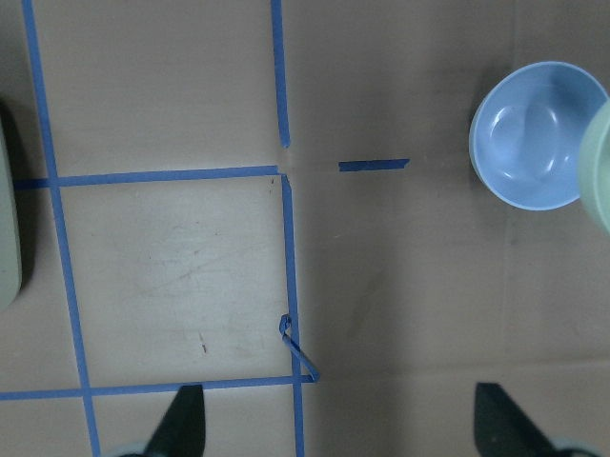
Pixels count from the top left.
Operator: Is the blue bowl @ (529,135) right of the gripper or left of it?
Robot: right
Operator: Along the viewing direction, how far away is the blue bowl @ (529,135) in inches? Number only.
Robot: 17.8
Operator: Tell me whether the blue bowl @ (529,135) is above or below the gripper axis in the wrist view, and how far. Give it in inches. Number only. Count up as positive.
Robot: +4.9
